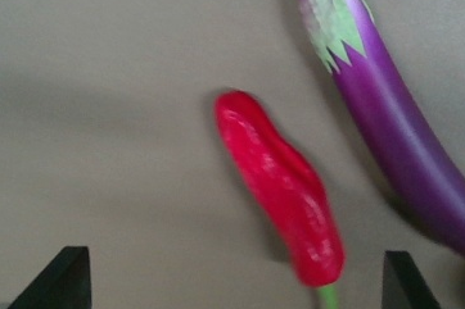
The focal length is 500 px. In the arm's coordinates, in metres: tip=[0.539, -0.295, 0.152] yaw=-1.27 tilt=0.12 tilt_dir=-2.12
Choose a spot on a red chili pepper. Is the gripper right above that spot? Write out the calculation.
Red chili pepper: at (280, 178)
Where the gripper would land: (233, 158)
Error right in the picture ≈ 0.027 m
Error up in the picture ≈ -0.011 m
Picture right, in the arm's axes = (cos(yaw), sin(yaw)) = (cos(-1.27), sin(-1.27)) = (0.296, -0.955)
Picture up, in the arm's axes = (-sin(yaw), cos(yaw)) = (0.955, 0.296)
Move = error right * picture right + error up * picture up = 0.027 * (0.296, -0.955) + (-0.011) * (0.955, 0.296) = (-0.003, -0.029) m
New position = tip + move = (0.539, -0.295) + (-0.003, -0.029) = (0.536, -0.324) m
Distance to move = sqrt((-0.003)^2 + (-0.029)^2) = 0.029 m
Lined up (within 0.02 m)? 0.029 >= 0.02, so no
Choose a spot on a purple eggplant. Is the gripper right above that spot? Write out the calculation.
Purple eggplant: at (400, 137)
Where the gripper would land: (233, 158)
Error right in the picture ≈ 0.096 m
Error up in the picture ≈ 0.012 m
Picture right, in the arm's axes = (cos(yaw), sin(yaw)) = (cos(-1.27), sin(-1.27)) = (0.296, -0.955)
Picture up, in the arm's axes = (-sin(yaw), cos(yaw)) = (0.955, 0.296)
Move = error right * picture right + error up * picture up = 0.096 * (0.296, -0.955) + 0.012 * (0.955, 0.296) = (0.040, -0.088) m
New position = tip + move = (0.539, -0.295) + (0.040, -0.088) = (0.579, -0.383) m
Distance to move = sqrt(0.040^2 + (-0.088)^2) = 0.097 m
Lined up (within 0.02 m)? 0.097 >= 0.02, so no
